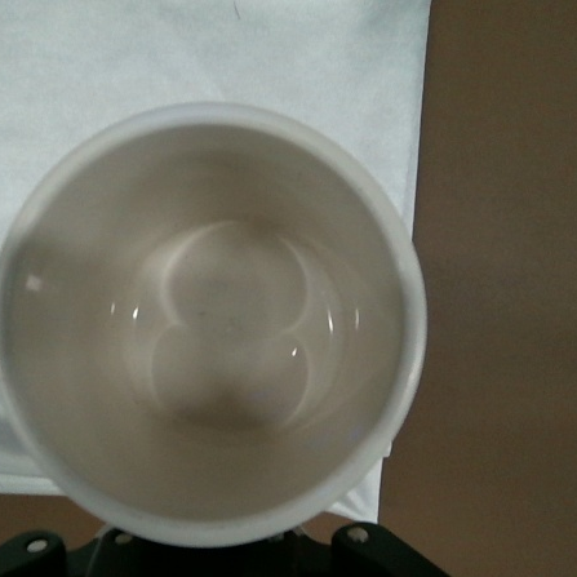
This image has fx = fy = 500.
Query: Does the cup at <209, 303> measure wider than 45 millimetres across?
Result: yes
